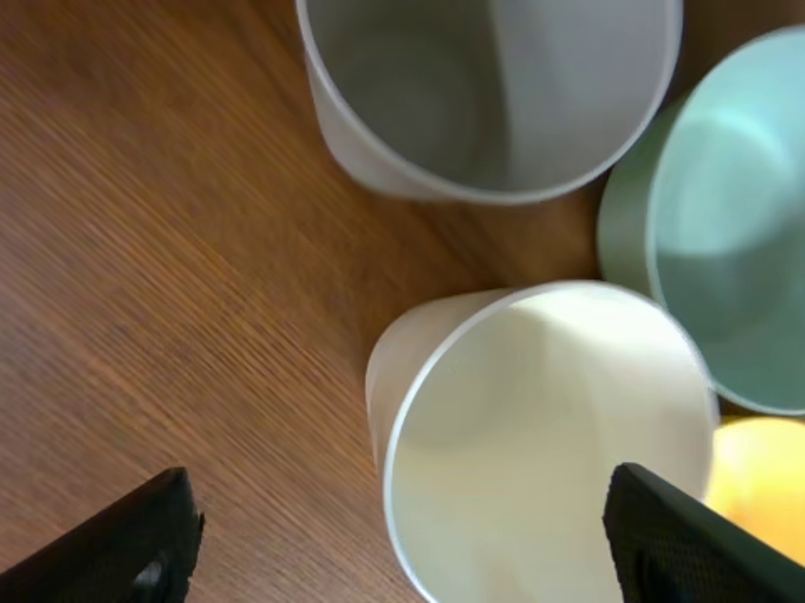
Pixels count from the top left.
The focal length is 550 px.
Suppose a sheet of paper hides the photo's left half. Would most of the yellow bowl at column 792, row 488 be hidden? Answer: No
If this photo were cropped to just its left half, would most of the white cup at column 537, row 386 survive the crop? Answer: No
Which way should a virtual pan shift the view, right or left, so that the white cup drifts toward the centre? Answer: Right
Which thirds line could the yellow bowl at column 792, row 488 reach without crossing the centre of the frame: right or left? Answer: Right
